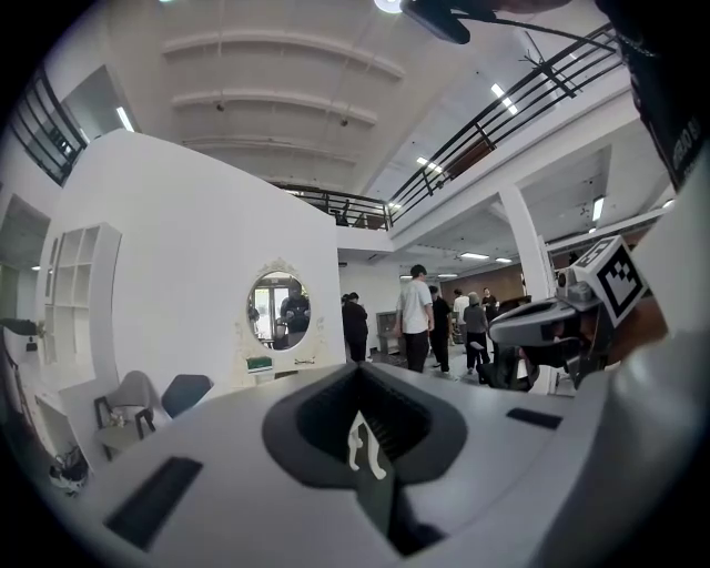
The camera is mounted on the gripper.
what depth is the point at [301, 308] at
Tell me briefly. That's 1.21 meters.
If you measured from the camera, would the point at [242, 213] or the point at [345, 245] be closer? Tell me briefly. The point at [242, 213] is the nearer one.
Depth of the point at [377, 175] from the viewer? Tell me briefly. Around 4.11 meters.
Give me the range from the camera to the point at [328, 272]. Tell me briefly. Depth: 1.35 meters.
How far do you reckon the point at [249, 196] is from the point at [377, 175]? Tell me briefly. Around 3.99 meters.
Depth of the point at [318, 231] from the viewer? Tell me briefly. It's 1.38 meters away.
